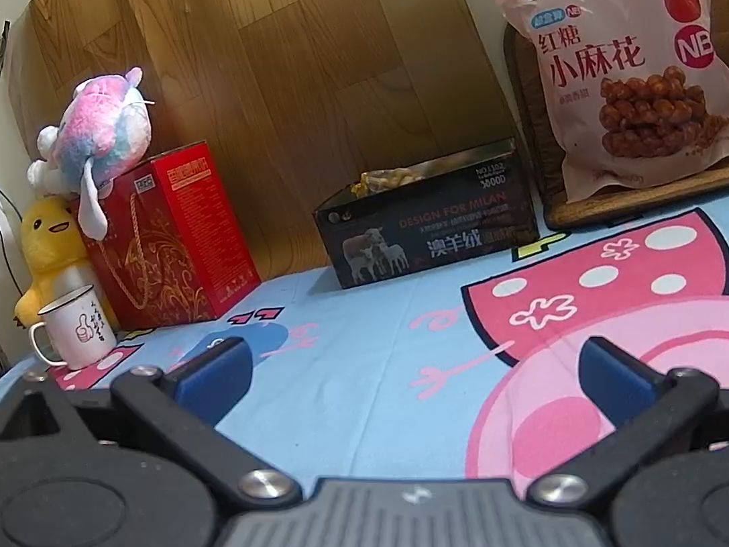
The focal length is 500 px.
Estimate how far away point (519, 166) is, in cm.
43.1
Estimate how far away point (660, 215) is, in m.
0.378
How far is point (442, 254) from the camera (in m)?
0.463
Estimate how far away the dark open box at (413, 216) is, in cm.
47.9
